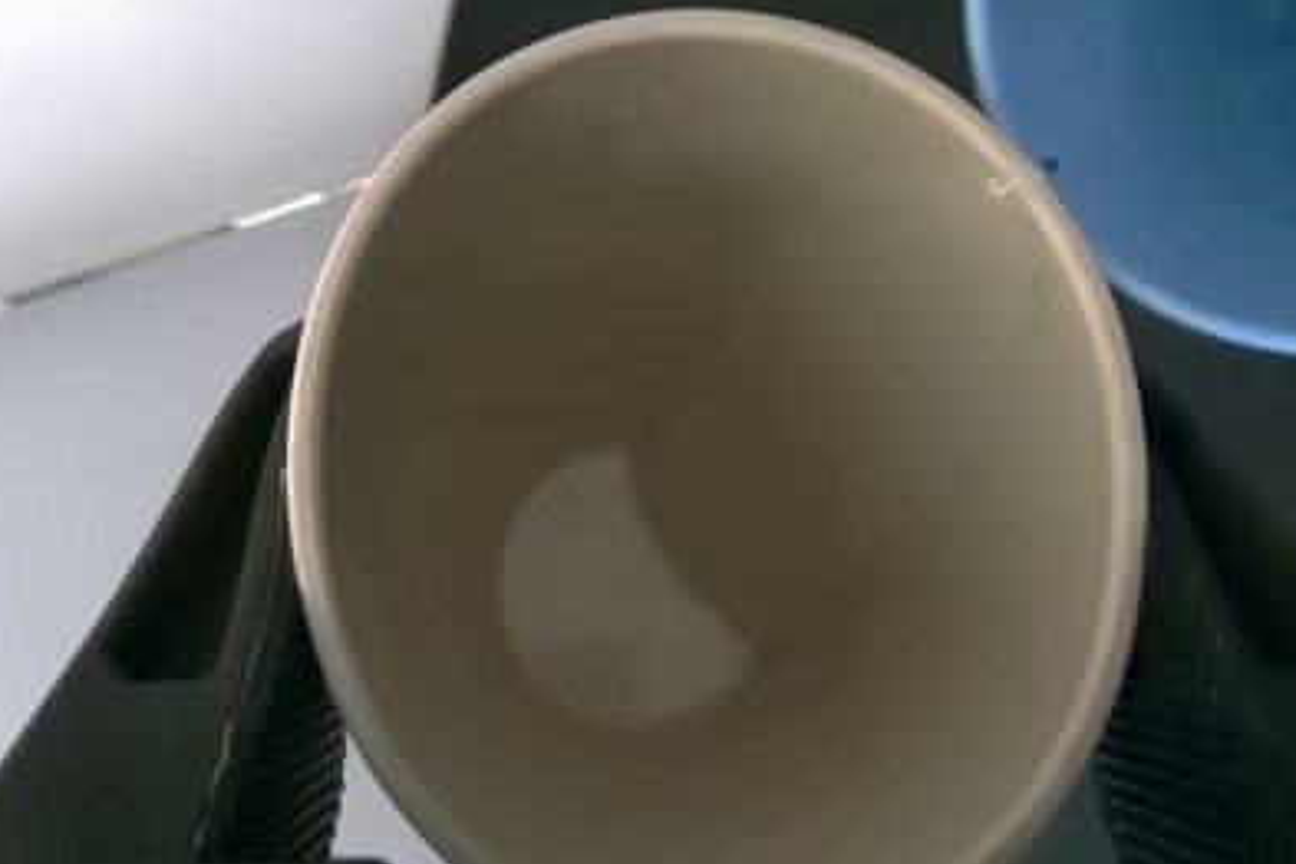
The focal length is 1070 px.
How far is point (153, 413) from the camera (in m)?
0.496
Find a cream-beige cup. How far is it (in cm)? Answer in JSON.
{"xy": [585, 664], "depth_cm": 13.4}
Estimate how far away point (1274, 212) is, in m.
0.144
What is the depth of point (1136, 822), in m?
0.089
